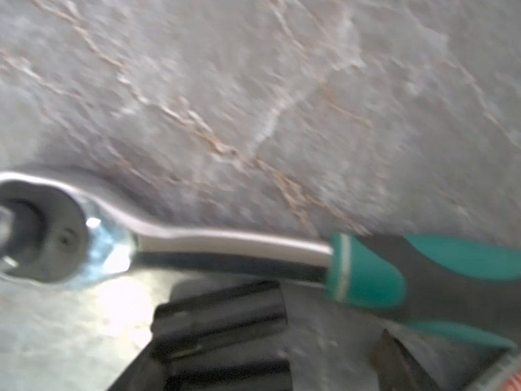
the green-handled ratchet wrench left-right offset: Left: 5.3 cm
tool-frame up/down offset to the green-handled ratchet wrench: Up: 4.0 cm
